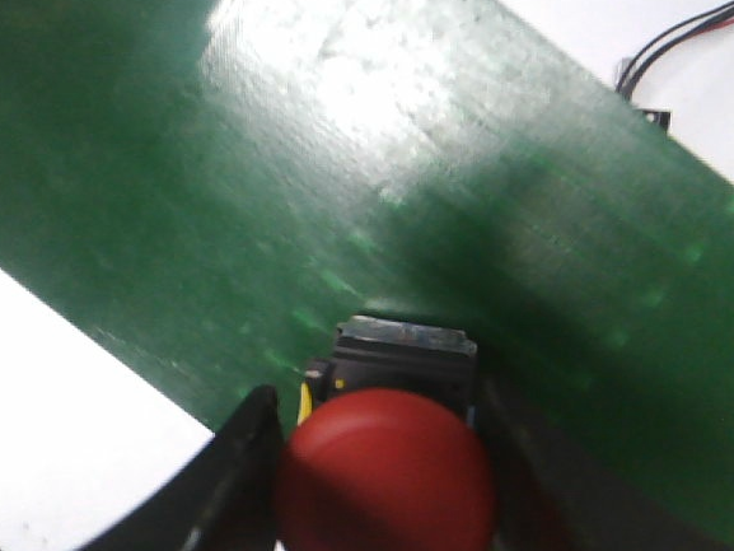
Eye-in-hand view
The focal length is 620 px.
Is it the case that the point at (336, 518) lies farther from the camera than the point at (180, 243)? True or false?
=> False.
Tell me the distance from the viewpoint to the point at (354, 17).
=> About 15.8 centimetres.
Work out how far the point at (70, 251) is from the camera's viewpoint.
=> The depth is 18.0 centimetres.
Quick one: depth of the point at (299, 281)?
=> 17.2 centimetres.
Estimate the real-world distance between the point at (354, 17) and the point at (716, 404).
=> Roughly 13.8 centimetres in a straight line.
Distance of the point at (299, 281) relative to the point at (336, 518)?
=> I'd say 8.7 centimetres.
For this image, determine the depth of the point at (129, 148).
=> Close to 16.7 centimetres.
What depth does the camera see the point at (716, 404) at?
=> Roughly 16.4 centimetres.
